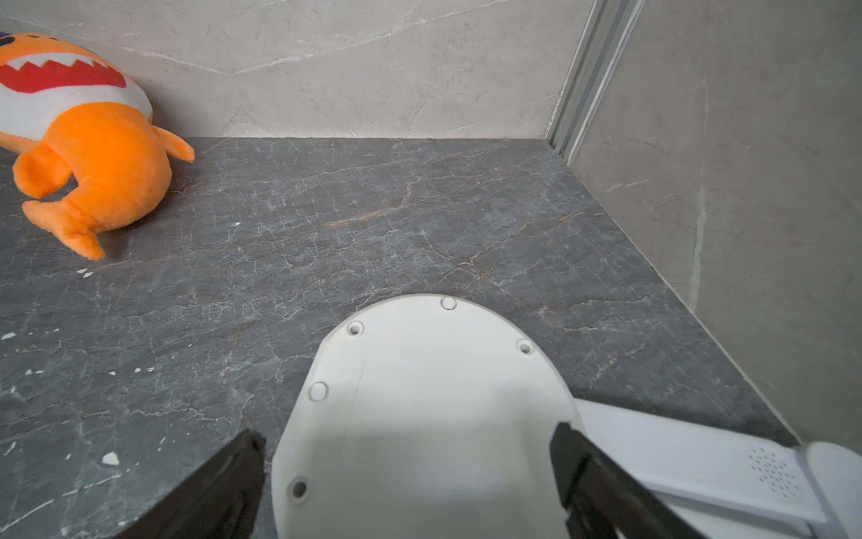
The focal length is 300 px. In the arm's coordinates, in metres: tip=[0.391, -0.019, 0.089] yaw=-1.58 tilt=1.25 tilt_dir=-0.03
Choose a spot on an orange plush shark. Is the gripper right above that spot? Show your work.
Orange plush shark: pixel (76, 113)
Spot straight below the gripper: (412, 466)
Gap right in the image ≈ -0.275 m
Gap up in the image ≈ 0.217 m
Image right, in the arm's axes = (cos(yaw), sin(yaw)) = (cos(-1.58), sin(-1.58)) = (-0.009, -1.000)
Image up, in the arm's axes = (-sin(yaw), cos(yaw)) = (1.000, -0.009)
Move = gap right × image right + gap up × image up = -0.275 × (-0.009, -1.000) + 0.217 × (1.000, -0.009) = (0.219, 0.273) m
Goal = tip + move = (0.391, -0.019) + (0.219, 0.273) = (0.610, 0.254) m
Distance to move = √(0.219² + 0.273²) = 0.350 m
Lined up (within 0.02 m)? 0.350 ≥ 0.02, so no
